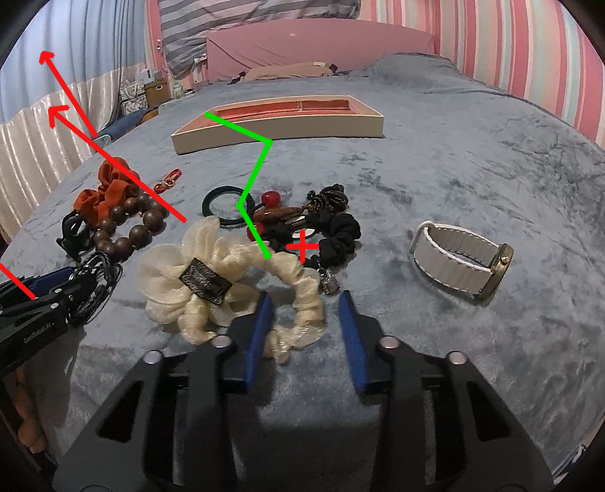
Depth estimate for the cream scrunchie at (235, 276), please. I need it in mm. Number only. 113
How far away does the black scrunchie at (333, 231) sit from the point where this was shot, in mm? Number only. 160
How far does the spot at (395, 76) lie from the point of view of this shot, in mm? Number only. 1026
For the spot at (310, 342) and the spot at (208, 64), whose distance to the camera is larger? spot at (208, 64)
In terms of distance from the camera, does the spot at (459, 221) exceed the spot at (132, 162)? No
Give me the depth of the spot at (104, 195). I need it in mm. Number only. 214
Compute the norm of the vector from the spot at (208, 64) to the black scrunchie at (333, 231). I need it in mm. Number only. 2223
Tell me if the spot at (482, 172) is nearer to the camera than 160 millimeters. No
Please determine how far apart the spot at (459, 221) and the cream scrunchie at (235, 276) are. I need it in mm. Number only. 196
